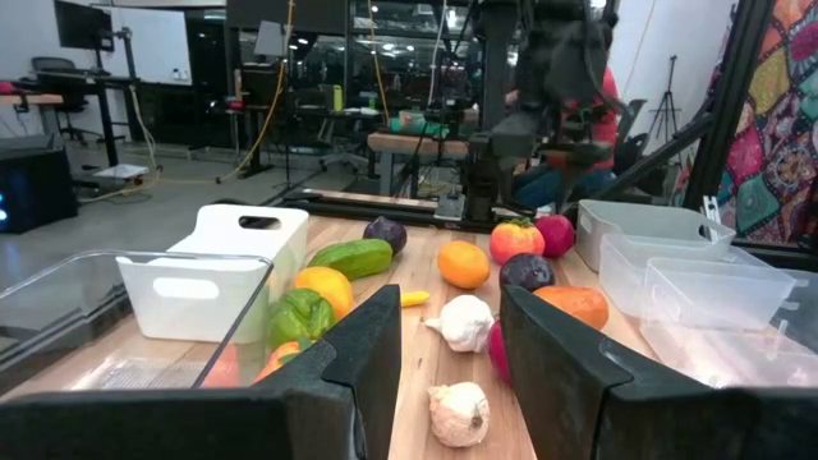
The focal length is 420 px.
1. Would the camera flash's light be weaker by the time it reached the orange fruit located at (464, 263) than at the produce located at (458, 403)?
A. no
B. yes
B.
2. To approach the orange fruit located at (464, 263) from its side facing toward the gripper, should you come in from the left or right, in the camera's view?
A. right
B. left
B.
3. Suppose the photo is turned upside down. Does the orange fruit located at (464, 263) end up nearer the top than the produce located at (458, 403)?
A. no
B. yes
A.
